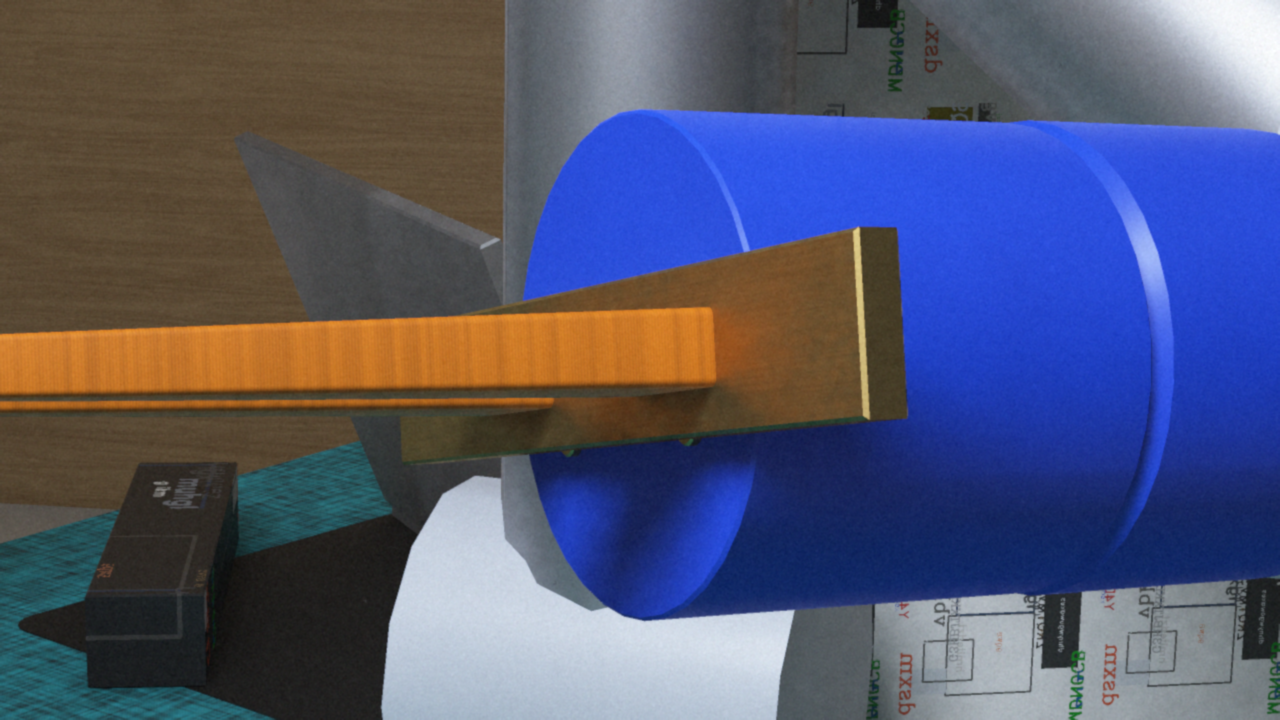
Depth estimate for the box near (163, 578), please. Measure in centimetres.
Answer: approximately 94.3 cm
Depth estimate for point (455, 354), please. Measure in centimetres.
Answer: approximately 29.3 cm
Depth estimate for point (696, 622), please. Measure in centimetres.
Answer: approximately 56.2 cm
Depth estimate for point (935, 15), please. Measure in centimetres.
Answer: approximately 48.2 cm
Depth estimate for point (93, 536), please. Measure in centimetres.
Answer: approximately 112.7 cm
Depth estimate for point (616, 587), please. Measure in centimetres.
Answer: approximately 34.0 cm
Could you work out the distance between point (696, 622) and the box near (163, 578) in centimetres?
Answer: approximately 42.8 cm
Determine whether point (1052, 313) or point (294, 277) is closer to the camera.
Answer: point (1052, 313)
